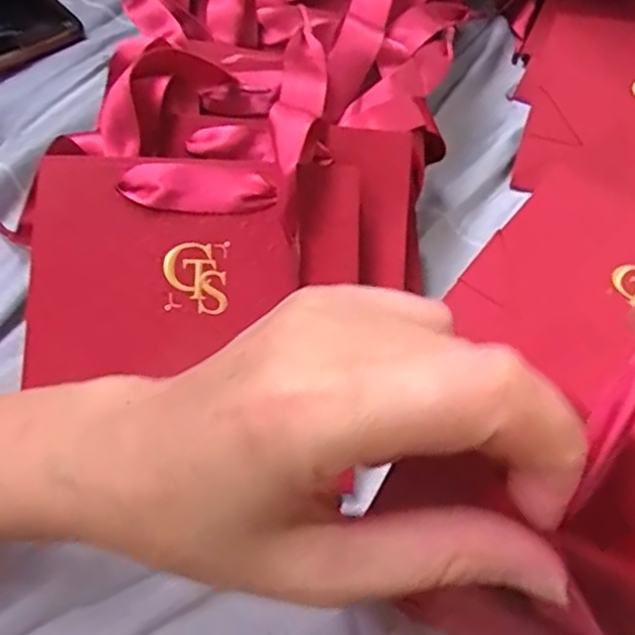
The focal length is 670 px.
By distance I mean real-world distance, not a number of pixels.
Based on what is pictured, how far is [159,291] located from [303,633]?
14.3cm

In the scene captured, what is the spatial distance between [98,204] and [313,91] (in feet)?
0.37

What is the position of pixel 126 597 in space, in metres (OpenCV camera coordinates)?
(-0.073, 0.105, 0.259)

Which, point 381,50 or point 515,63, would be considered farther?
point 515,63

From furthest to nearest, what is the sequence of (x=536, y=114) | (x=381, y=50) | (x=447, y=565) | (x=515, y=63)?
(x=515, y=63) > (x=536, y=114) > (x=381, y=50) > (x=447, y=565)

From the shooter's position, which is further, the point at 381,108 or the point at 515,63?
the point at 515,63

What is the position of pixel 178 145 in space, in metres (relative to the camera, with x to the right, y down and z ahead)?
(-0.064, -0.080, 0.302)

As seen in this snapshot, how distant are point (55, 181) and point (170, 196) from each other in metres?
0.06

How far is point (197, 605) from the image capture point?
260 mm

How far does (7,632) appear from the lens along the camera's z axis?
0.25m

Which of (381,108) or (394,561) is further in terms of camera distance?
(381,108)

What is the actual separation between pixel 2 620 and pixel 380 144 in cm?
24.4

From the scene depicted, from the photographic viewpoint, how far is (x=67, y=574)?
0.26m

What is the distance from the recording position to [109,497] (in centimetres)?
17.2

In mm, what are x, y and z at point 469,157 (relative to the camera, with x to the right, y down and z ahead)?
(91, -97, 407)

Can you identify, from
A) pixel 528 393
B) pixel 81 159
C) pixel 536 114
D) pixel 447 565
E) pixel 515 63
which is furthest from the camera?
pixel 515 63

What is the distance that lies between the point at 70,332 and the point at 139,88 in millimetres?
113

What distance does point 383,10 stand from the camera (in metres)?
0.35

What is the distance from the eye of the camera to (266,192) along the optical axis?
0.939 ft

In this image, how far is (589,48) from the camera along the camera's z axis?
443 mm

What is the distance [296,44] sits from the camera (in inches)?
12.90

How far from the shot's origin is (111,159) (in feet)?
0.94
